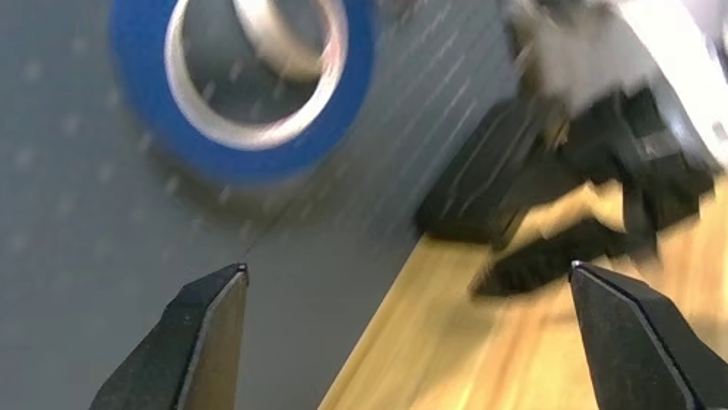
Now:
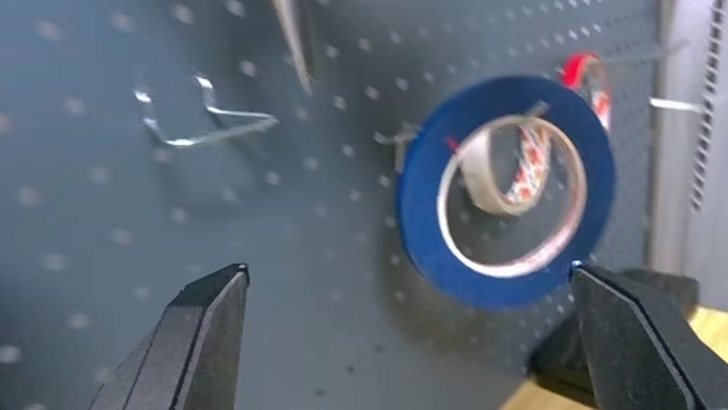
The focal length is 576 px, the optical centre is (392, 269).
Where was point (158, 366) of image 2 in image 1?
on the gripper
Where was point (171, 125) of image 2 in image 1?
out of view
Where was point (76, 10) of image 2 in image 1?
out of view
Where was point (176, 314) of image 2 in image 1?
on the gripper
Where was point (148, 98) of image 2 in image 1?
out of view
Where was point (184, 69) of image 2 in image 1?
out of view
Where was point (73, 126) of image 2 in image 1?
out of view
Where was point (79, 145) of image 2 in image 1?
out of view
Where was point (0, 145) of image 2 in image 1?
out of view
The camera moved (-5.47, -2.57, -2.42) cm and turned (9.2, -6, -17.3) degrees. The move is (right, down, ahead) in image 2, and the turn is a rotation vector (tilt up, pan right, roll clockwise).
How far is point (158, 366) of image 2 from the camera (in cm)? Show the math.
Match in image 1: it moves with the camera, so can't triangulate
Depth ~ 9.1 cm
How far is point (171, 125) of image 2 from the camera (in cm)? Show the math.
Match in image 1: out of view, so can't triangulate
Depth ~ 19.4 cm
